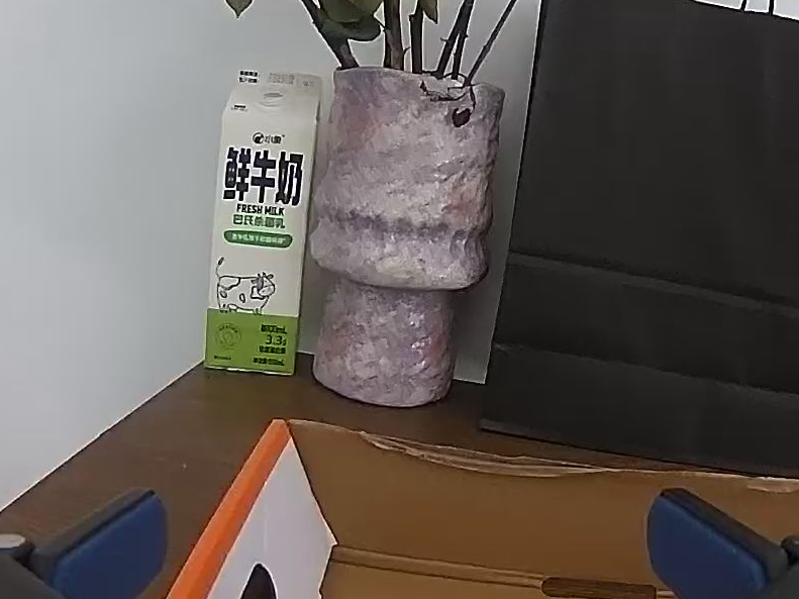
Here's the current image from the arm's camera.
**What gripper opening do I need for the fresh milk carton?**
roughly 7.1cm

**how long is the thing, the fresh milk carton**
Around 23.6cm, longest side.

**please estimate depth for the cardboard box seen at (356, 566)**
Estimated at 35.3cm.

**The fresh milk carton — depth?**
That's 55.0cm.

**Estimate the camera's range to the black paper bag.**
The camera is 48.8cm from the black paper bag.

